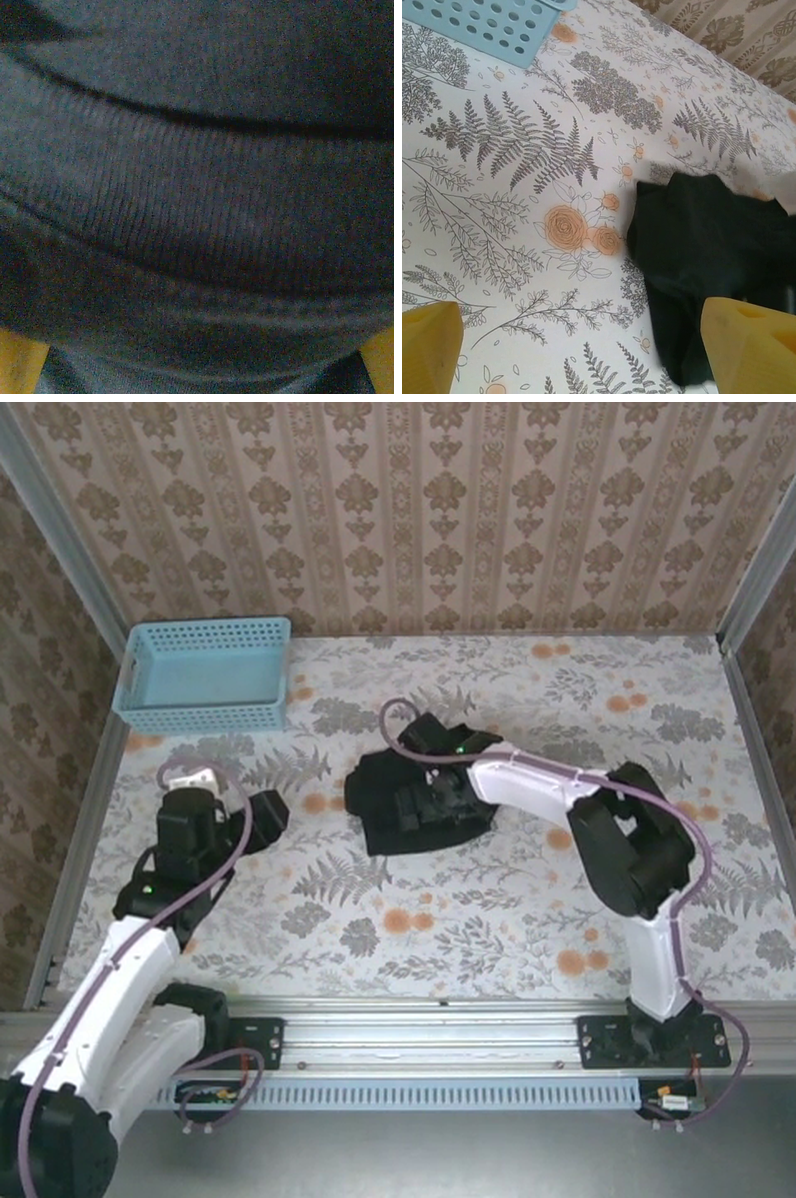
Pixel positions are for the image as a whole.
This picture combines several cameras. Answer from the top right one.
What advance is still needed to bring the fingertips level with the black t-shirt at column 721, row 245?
0.149 meters ahead.
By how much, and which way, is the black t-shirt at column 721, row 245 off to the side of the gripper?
Around 0.117 meters right.
